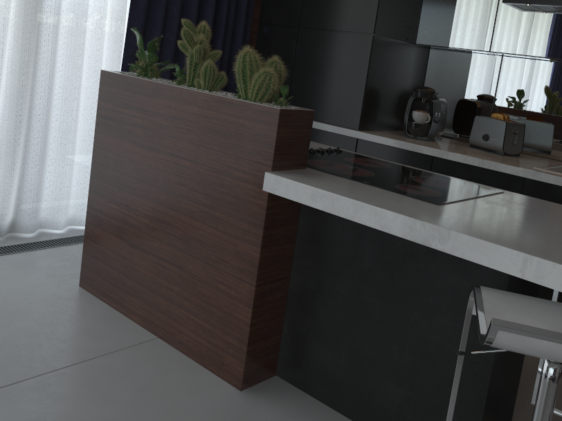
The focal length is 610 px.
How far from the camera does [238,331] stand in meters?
2.13

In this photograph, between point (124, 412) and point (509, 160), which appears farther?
point (509, 160)

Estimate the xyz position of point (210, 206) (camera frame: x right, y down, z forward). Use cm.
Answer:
(-25, -2, 217)

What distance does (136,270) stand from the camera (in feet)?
8.18

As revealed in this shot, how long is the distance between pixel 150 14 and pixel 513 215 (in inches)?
97.4

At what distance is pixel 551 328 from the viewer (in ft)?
4.38

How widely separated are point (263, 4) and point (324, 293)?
8.13ft

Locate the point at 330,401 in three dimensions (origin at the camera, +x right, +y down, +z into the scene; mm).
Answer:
(166, 630, 2123)

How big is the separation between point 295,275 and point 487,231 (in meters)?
0.78

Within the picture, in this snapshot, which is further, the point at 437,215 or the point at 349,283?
the point at 349,283

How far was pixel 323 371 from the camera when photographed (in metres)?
2.13

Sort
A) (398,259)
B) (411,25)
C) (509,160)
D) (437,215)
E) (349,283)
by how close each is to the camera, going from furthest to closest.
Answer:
(411,25)
(509,160)
(349,283)
(398,259)
(437,215)

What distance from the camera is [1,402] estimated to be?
192cm

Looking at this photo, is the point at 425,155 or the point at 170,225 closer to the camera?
the point at 170,225

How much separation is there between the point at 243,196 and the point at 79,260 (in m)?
1.37

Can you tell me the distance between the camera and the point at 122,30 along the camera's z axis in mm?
3332

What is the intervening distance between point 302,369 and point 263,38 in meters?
2.45

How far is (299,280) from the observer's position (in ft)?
7.10

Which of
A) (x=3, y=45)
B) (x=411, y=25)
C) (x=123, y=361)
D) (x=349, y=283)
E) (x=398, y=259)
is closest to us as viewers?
(x=398, y=259)

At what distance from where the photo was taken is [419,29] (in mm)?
3716

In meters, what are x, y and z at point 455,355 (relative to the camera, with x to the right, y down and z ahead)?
(0.50, 0.41, 1.80)

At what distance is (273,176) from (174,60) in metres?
2.05

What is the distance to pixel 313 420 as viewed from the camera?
2.04 m
